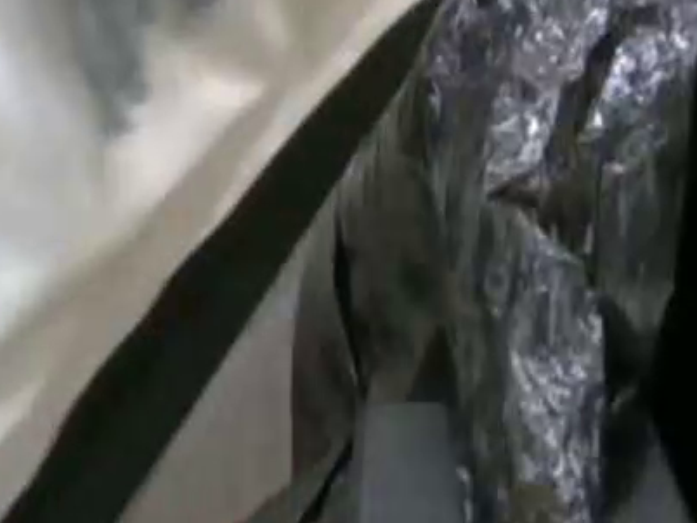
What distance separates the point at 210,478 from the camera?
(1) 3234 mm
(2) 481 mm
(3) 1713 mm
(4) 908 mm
(2)
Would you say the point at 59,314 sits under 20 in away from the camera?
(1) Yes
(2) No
(1)
